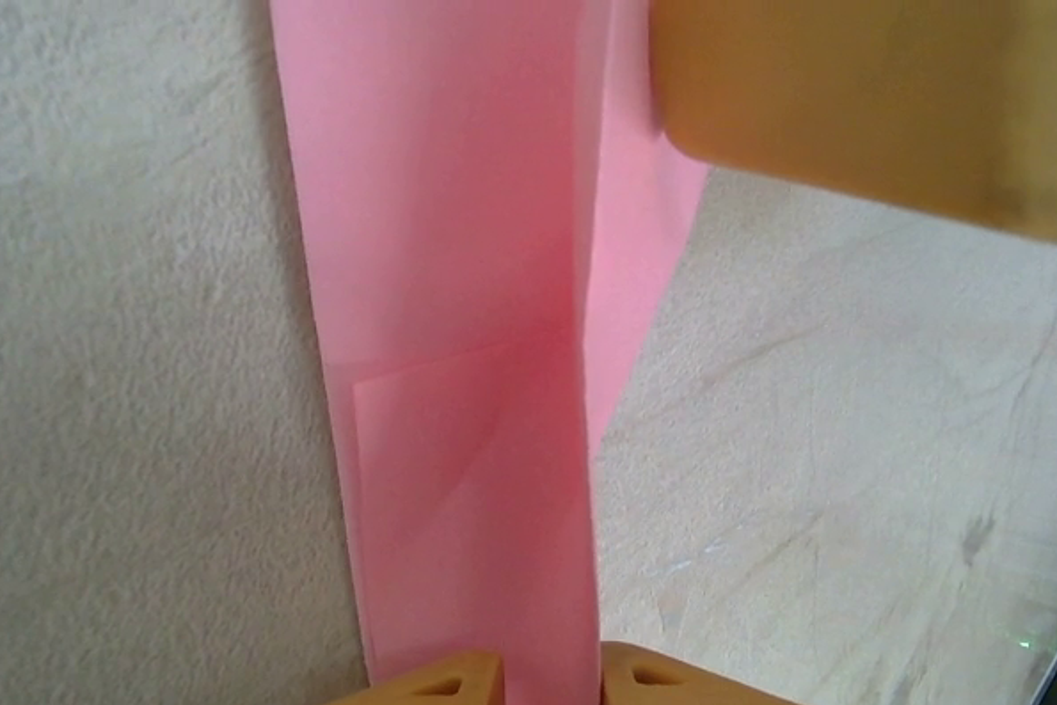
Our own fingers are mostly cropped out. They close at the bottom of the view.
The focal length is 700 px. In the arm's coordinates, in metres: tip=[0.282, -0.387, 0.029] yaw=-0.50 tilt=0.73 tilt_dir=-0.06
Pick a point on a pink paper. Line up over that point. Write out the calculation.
Pink paper: pixel (498, 199)
Where the gripper would land: (542, 674)
Offset right in the image ≈ -0.003 m
Offset up in the image ≈ 0.062 m
Image right, in the arm's axes = (cos(yaw), sin(yaw)) = (cos(-0.50), sin(-0.50)) = (0.878, -0.479)
Image up, in the arm's axes = (-sin(yaw), cos(yaw)) = (0.479, 0.878)
Move = offset right · image right + offset up · image up = -0.003 · (0.878, -0.479) + 0.062 · (0.479, 0.878) = (0.027, 0.056) m
New position = tip + move = (0.282, -0.387) + (0.027, 0.056) = (0.309, -0.331) m
Length of the move = √(0.027² + 0.056²) = 0.062 m
Lined up already (within 0.02 m)? 0.062 ≥ 0.02, so no
